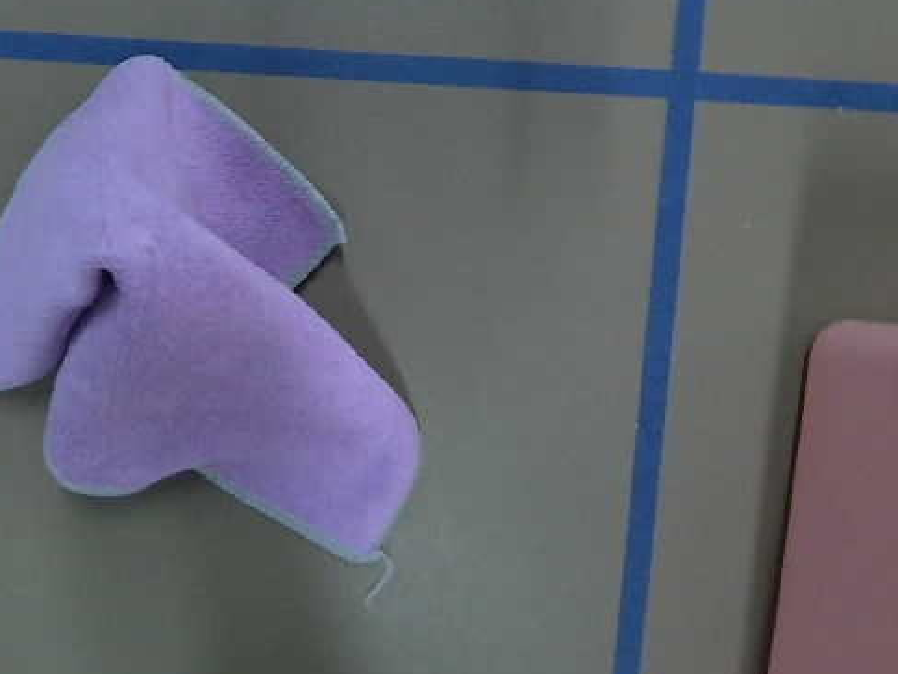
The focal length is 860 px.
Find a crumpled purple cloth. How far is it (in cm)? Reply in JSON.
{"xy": [174, 380], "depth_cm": 26.2}
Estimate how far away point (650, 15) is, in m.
0.306
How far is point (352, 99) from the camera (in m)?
0.311
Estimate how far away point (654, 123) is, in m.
0.309
